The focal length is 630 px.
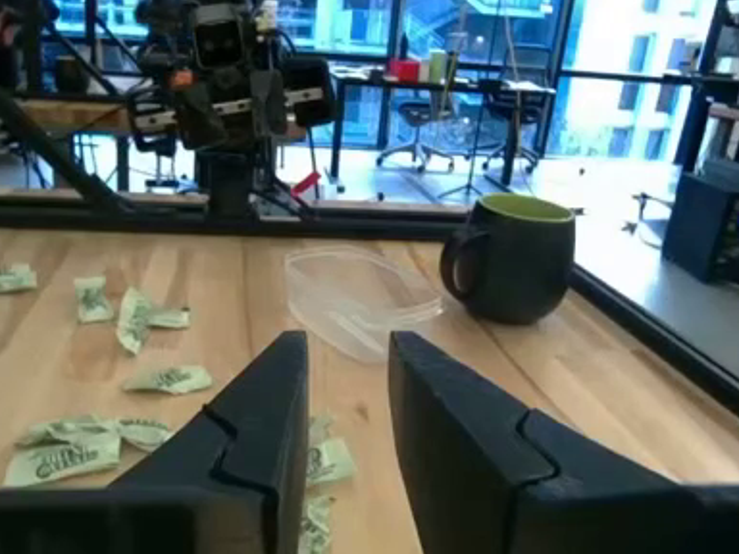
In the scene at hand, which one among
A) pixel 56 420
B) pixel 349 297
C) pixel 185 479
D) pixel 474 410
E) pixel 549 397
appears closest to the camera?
pixel 185 479

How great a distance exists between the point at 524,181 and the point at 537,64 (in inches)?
34.07

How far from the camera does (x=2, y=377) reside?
40.8 centimetres

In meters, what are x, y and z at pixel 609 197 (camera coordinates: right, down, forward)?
(1.655, -0.561, 4.547)

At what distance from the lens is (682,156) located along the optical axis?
475.8 centimetres

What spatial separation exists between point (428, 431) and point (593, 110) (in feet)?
16.975

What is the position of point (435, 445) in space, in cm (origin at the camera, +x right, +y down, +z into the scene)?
(0.9, 2.2, 8.5)

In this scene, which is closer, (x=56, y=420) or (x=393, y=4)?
(x=56, y=420)

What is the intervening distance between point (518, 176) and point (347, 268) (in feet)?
14.008

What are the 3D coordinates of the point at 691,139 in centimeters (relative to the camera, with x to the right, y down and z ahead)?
(215.6, -93.1, 442.3)

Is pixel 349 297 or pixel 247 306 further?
pixel 349 297

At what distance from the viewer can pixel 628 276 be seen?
11.466 ft

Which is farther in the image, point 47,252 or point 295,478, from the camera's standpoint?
point 47,252

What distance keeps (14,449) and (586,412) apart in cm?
37.9

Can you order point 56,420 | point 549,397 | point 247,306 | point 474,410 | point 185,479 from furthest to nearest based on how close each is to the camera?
point 247,306
point 549,397
point 56,420
point 474,410
point 185,479

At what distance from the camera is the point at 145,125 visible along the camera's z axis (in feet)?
1.757

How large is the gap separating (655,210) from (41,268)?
441.4cm

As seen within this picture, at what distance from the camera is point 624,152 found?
4.956 meters

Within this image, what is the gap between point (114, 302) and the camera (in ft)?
1.765

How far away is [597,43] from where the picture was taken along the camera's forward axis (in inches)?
184.57

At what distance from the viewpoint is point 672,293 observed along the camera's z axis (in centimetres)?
331.3

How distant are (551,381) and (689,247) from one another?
11.228ft

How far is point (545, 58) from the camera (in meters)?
4.657
